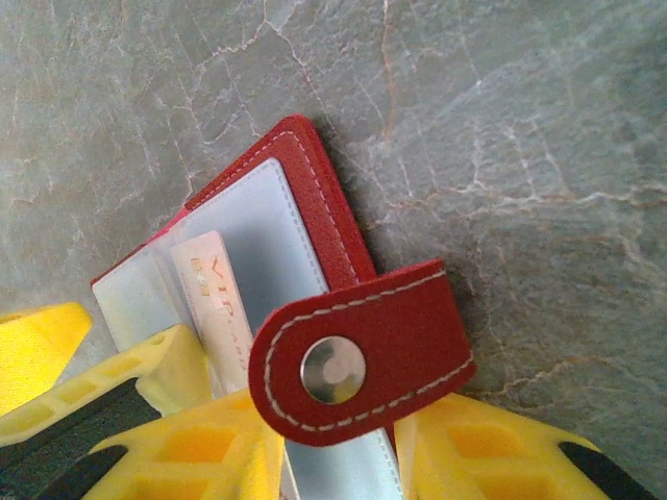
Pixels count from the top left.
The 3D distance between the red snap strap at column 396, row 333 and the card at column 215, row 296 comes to 0.072 m.
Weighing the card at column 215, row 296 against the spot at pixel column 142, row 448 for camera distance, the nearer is the spot at pixel column 142, row 448.
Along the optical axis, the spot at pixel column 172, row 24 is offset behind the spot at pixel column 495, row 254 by 0.045 m.
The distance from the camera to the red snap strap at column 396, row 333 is 0.069 m.
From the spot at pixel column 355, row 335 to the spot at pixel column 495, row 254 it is 0.030 m.
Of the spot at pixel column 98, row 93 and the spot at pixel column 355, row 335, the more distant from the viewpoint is the spot at pixel column 98, row 93.
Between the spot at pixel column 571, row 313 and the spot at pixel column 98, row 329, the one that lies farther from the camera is the spot at pixel column 98, row 329.
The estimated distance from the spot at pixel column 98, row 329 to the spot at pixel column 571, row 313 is 0.240 m.
